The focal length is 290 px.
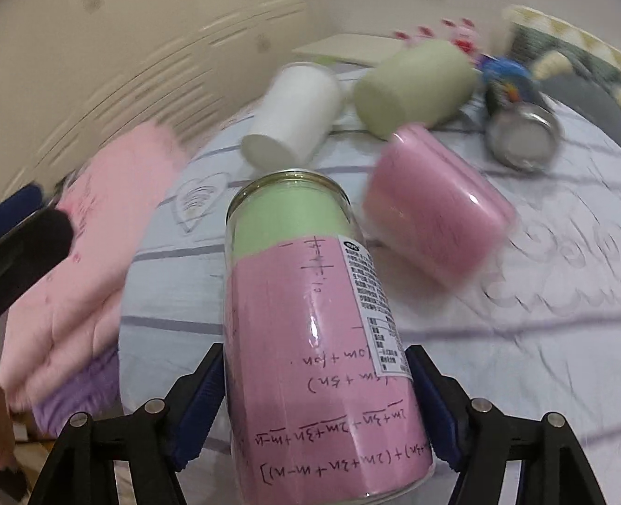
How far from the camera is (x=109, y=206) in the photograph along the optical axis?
0.659 meters

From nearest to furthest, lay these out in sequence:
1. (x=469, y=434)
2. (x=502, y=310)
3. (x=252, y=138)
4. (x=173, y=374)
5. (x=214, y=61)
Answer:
1. (x=469, y=434)
2. (x=502, y=310)
3. (x=173, y=374)
4. (x=252, y=138)
5. (x=214, y=61)

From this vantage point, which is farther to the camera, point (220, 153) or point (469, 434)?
point (220, 153)

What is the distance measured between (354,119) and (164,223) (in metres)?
0.204

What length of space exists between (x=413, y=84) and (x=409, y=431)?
0.743ft

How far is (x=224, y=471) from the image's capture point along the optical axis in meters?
0.114

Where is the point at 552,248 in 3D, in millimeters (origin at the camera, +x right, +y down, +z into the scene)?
(158, -6, 138)

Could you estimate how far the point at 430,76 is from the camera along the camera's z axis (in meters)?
0.188

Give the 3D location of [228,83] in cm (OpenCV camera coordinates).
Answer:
(-51.7, -108.1, 154.3)

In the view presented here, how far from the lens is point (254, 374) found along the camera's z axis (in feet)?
0.262

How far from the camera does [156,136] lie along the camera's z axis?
0.942m

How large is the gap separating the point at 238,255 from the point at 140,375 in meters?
0.128

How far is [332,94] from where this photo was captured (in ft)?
0.685

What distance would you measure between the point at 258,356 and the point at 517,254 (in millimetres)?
159

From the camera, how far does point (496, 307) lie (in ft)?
0.430

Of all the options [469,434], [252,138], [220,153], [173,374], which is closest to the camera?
[469,434]

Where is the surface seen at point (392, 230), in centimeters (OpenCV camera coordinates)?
(3.9, -1.1, 13.2)

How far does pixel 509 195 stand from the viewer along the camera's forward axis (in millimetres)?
169

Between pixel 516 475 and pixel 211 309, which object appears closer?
pixel 516 475

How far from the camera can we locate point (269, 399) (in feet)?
0.241

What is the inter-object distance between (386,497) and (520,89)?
0.866 ft

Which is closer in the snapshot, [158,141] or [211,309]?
[211,309]

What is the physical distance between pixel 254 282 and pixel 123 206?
2.427 ft
